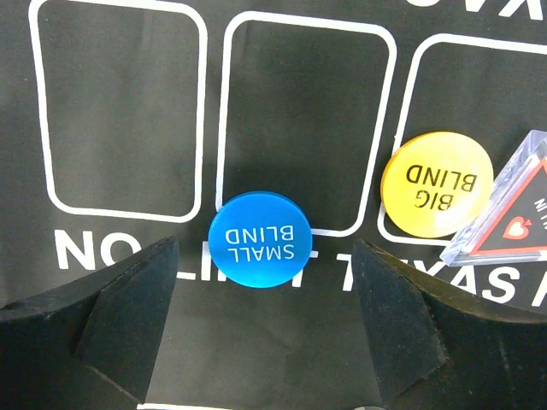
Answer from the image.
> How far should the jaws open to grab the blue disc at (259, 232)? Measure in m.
Roughly 0.047 m.
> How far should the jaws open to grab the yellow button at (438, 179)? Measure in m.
Roughly 0.050 m.
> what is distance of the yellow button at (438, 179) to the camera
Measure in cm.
Estimated at 15.0 cm.
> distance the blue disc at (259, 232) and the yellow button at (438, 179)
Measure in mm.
~84 mm
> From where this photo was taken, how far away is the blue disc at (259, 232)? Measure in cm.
Maybe 15.5 cm.
